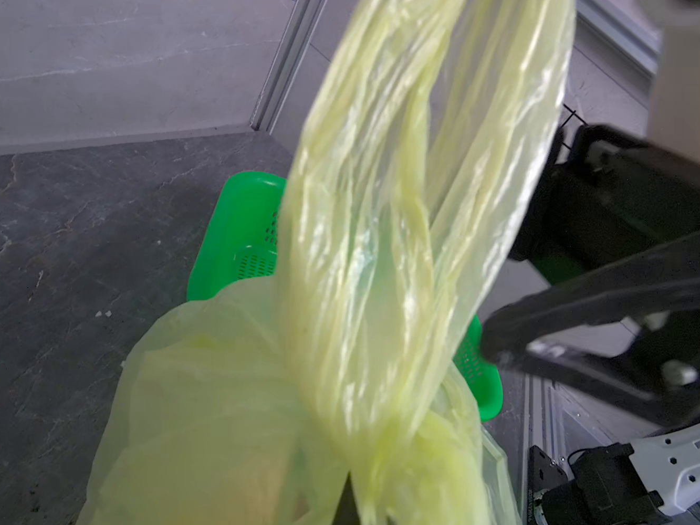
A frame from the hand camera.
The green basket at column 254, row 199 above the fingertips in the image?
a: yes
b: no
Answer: a
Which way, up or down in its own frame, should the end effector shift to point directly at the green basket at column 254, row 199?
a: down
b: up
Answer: a
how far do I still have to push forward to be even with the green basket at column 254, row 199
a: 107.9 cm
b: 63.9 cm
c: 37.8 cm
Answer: c
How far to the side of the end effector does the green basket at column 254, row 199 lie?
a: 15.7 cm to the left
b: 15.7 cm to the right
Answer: a
